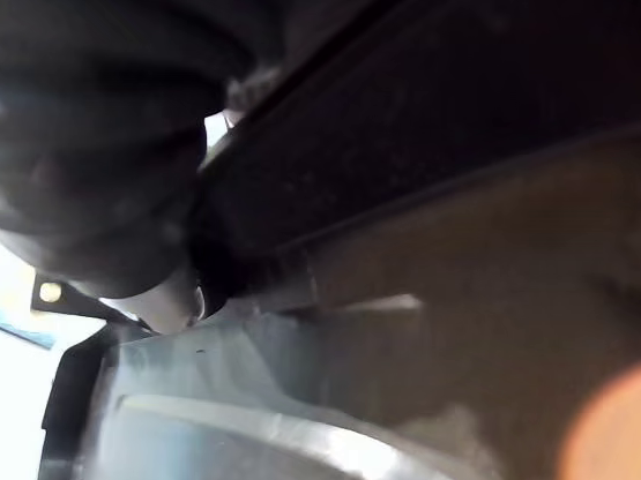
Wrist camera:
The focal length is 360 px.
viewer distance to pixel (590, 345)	7 cm
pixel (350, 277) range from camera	10 cm
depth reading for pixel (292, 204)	10 cm
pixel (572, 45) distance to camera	7 cm
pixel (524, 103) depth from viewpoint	8 cm
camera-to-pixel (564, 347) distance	7 cm
